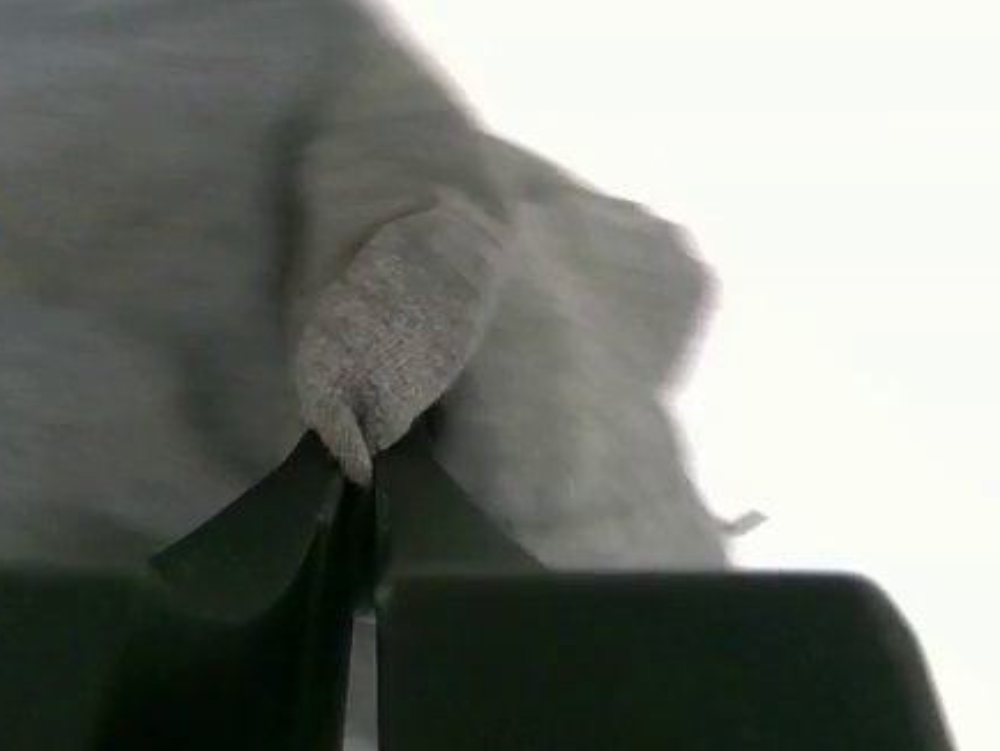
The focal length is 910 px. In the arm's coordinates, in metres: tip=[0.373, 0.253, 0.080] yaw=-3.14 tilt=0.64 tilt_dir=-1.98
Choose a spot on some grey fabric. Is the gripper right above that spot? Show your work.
Grey fabric: pixel (388, 330)
Where the gripper would land: (302, 295)
Offset right in the image: about -0.001 m
Offset up in the image: about 0.018 m, ignoring height (the point only appears below the landing spot because of the viewpoint)
Image right, in the arm's axes = (cos(yaw), sin(yaw)) = (cos(-3.14), sin(-3.14)) = (-1.000, -0.002)
Image up, in the arm's axes = (-sin(yaw), cos(yaw)) = (0.002, -1.000)
Move = offset right * image right + offset up * image up = -0.001 * (-1.000, -0.002) + 0.018 * (0.002, -1.000) = (0.001, -0.018) m
Goal = tip + move = (0.373, 0.253) + (0.001, -0.018) = (0.374, 0.235) m
Distance to move = sqrt(0.001^2 + (-0.018)^2) = 0.018 m
Lined up (within 0.02 m)? 0.018 < 0.02, so yes
